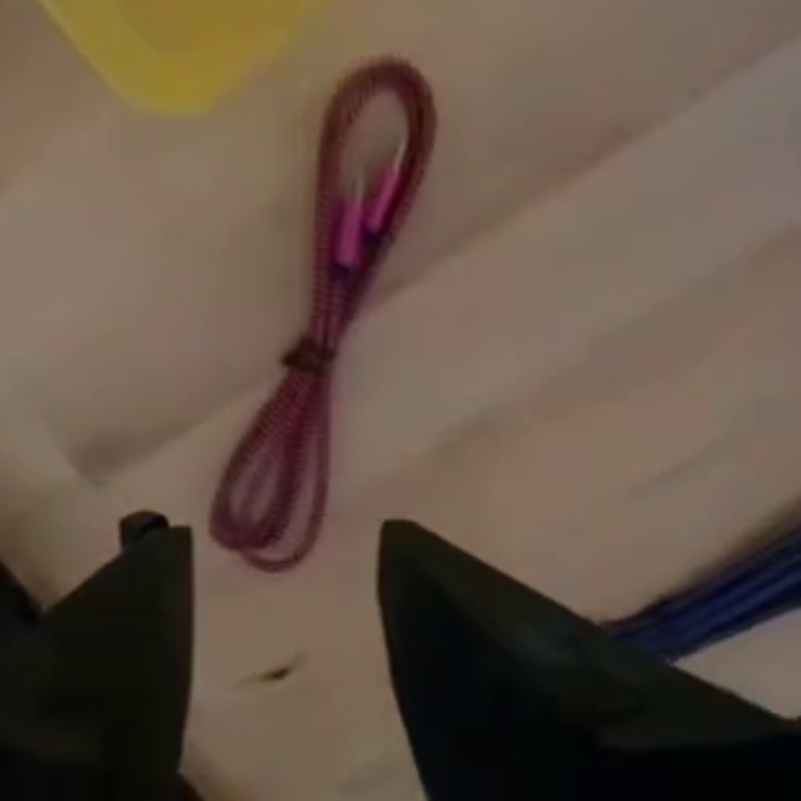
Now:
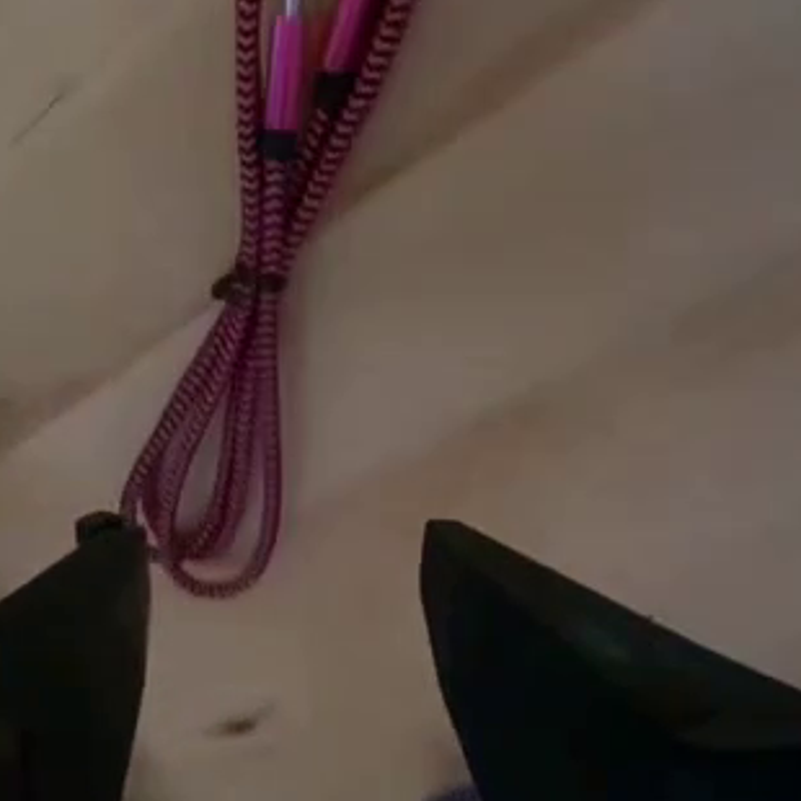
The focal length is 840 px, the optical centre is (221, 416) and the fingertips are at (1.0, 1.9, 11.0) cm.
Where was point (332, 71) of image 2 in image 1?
[374, 230]
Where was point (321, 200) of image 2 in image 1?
[360, 304]
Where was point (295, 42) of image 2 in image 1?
[358, 213]
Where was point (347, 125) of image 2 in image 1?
[378, 260]
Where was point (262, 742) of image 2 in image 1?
[293, 688]
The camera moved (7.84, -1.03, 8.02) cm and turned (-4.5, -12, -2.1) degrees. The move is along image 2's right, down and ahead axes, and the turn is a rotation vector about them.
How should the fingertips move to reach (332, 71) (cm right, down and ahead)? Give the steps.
Match in image 1: (374, 230)
Lens distortion: small
Without the rotation = (374, 230) rotated by (4.5, 12, 2.1) degrees = (580, 154)
Disparity in x = 580 - 332 = 248 px
Pixels from centre = 580 - 221 = 359 px
Depth = (focal length × move right - pixels from centre × move ahead) / disparity = (840 × 7.84 - 359 × 8.02) / 248 = (6585.6 - 2879.18) / 248 = 3706.42 / 248 = 14.9 cm
Right of the camera = (x - centre x) × depth / focal length = (332 - 221) × 14.9 / 840 = 2.0 cm
Down from the camera = (y - centre y) × depth / focal length = (71 - 416) × 14.9 / 840 = -6.1 cm
From the fingertips = (right, down, depth) - fingertips = (2.0, -6.1, 14.9) - (1.0, 1.9, 11.0) = (1.0, -8.0, 3.9) cm
Would closing now pinch that exact spot? no
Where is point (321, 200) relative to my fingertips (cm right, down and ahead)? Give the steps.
Match in image 1: (360, 304)
Lens distortion: small
Without the rotation = (360, 304) rotated by (4.5, 12, 2.1) degrees = (559, 236)
Disparity in x = 559 - 321 = 238 px
Pixels from centre = 559 - 221 = 338 px
Depth = (focal length × move right - pixels from centre × move ahead) / disparity = (840 × 7.84 - 338 × 8.02) / 238 = (6585.6 - 2710.76) / 238 = 3874.84 / 238 = 16.3 cm
Right of the camera = (x - centre x) × depth / focal length = (321 - 221) × 16.3 / 840 = 1.9 cm
Down from the camera = (y - centre y) × depth / focal length = (200 - 416) × 16.3 / 840 = -4.2 cm
From the fingertips = (right, down, depth) - fingertips = (1.9, -4.2, 16.3) - (1.0, 1.9, 11.0) = (0.9, -6.1, 5.3) cm
Would closing now pinch that exact spot? no
